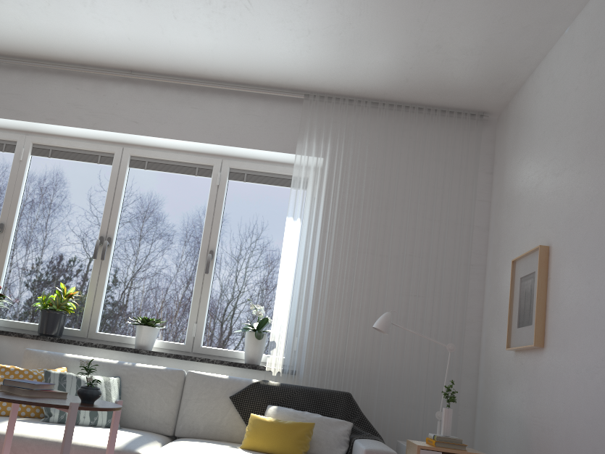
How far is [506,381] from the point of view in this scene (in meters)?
3.72

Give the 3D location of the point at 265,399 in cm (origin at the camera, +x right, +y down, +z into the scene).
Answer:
(-22, 105, 386)

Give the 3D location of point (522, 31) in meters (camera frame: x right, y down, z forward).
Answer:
(1.21, -1.08, 3.63)

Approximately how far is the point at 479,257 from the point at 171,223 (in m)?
2.23

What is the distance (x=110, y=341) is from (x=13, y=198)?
4.32ft

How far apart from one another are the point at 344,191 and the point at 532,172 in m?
1.25

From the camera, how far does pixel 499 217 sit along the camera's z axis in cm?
432

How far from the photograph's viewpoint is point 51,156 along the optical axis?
485cm

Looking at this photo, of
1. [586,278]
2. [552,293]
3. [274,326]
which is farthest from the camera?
[274,326]

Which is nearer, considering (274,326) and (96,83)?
(274,326)

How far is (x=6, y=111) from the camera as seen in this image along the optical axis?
4.67 m

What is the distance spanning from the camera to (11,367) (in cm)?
365

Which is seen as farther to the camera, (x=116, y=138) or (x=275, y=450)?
(x=116, y=138)

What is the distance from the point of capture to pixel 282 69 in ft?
14.4

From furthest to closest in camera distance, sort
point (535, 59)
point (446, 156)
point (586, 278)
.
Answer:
point (446, 156), point (535, 59), point (586, 278)

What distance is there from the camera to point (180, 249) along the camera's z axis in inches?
186

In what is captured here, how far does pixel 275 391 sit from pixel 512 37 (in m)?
2.47

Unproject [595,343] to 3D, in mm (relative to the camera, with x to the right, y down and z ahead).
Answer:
(1219, 484, 2698)

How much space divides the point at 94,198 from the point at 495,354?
9.99ft

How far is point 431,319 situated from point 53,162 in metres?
3.02

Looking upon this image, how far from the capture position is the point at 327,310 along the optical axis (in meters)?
4.30

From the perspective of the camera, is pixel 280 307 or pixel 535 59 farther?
pixel 280 307

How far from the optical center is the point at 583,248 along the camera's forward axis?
295cm
